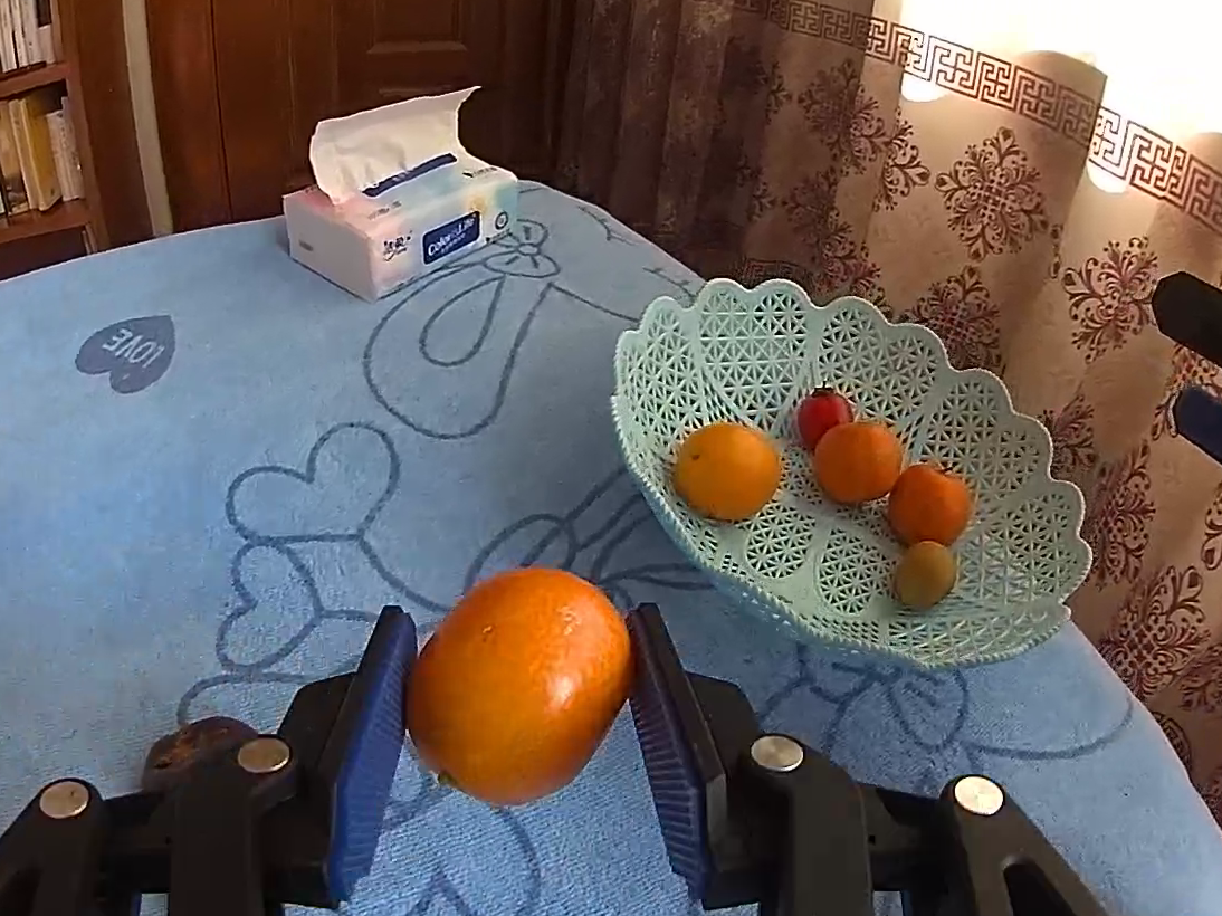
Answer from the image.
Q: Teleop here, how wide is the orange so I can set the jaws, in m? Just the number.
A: 0.032
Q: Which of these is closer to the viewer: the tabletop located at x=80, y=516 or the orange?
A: orange
